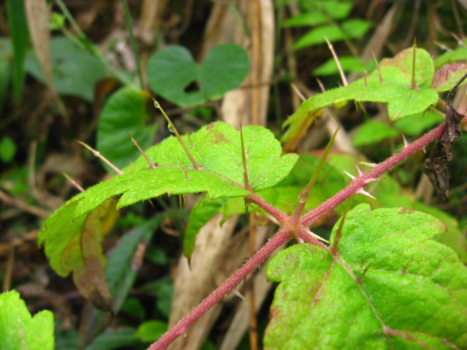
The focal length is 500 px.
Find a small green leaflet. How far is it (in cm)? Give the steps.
Location: (379, 90)
Opposite edges: (284, 122), (434, 72)
Size in the image = sqrt((434 - 284)^2 + (122 - 72)^2) = 158 px
True size ≈ 5.0 cm
Distance from the camera = focal length * true size / size in the image = 500 * 5.0 / 158 = 15.8 cm
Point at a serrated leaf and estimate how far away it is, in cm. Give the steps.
Location: (183, 174)
Opposite edges: (46, 220), (278, 142)
Size in the image = sqrt((278 - 46)^2 + (220 - 142)^2) = 245 px
True size ≈ 7.0 cm
Distance from the camera = focal length * true size / size in the image = 500 * 7.0 / 245 = 14.3 cm
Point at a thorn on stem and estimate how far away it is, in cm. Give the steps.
Location: (177, 134)
Opposite edges: (153, 97), (198, 168)
Size in the image = sqrt((198 - 153)^2 + (168 - 97)^2) = 84 px
True size ≈ 2.5 cm
Distance from the camera = focal length * true size / size in the image = 500 * 2.5 / 84 = 14.9 cm
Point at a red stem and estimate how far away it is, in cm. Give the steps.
Location: (370, 175)
Opposite edges: (300, 222), (444, 126)
Size in the image = sqrt((444 - 300)^2 + (222 - 126)^2) = 173 px
True size ≈ 5.0 cm
Distance from the camera = focal length * true size / size in the image = 500 * 5.0 / 173 = 14.5 cm
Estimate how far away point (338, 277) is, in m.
0.123
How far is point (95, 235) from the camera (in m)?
0.175
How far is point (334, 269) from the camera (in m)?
0.124
